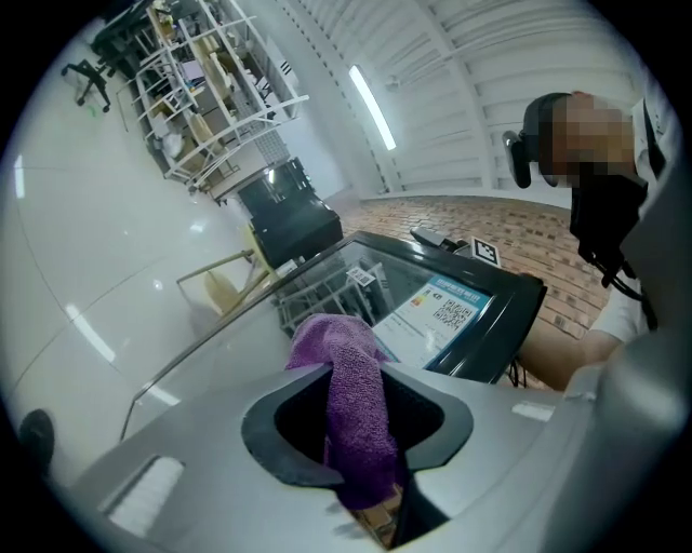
The depth of the point at (368,374) is three inches.
Compared with the labelled door at (439,314), the point at (213,201) is farther from the lens by ninety-three inches.
Going straight from the labelled door at (439,314) to the cloth at (356,410) covers four inches.
A straight line from the point at (283,230) to the point at (213,201) would be one hundred twenty-one inches long.
